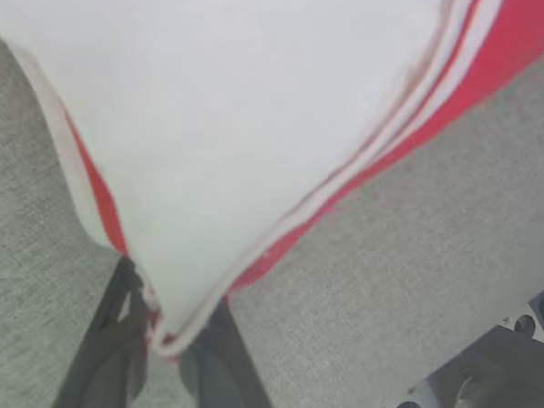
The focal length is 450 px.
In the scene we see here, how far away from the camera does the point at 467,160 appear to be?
189 mm

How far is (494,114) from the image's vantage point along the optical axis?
190mm

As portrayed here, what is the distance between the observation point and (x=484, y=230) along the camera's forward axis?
0.200m

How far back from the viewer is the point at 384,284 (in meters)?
0.186

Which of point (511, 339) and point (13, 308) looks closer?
point (13, 308)

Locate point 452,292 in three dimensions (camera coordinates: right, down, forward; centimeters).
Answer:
(7.4, 3.7, 20.1)

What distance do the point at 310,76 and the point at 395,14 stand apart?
0.030 m

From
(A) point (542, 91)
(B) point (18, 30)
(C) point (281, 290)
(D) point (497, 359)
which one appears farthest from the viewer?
(D) point (497, 359)

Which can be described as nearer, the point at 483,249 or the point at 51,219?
the point at 51,219

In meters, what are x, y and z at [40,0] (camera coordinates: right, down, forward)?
(-0.065, -0.059, 0.120)

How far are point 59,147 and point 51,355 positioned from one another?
0.072m

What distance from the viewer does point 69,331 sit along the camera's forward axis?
0.141 meters

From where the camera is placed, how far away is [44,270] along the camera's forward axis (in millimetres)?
135

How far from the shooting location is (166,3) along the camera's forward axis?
0.127 meters

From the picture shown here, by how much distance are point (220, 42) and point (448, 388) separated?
0.432 meters

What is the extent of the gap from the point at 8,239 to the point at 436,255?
0.161 meters

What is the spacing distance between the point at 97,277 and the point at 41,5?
0.085 metres

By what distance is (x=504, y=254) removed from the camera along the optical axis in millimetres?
208

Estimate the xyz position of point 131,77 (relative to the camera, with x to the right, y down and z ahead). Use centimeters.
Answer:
(-3.9, -3.6, 12.3)

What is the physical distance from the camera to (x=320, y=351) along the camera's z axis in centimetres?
18.1

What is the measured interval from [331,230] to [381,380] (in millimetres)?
74

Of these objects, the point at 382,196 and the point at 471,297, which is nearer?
the point at 382,196

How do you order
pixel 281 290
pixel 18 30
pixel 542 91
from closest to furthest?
pixel 18 30, pixel 281 290, pixel 542 91
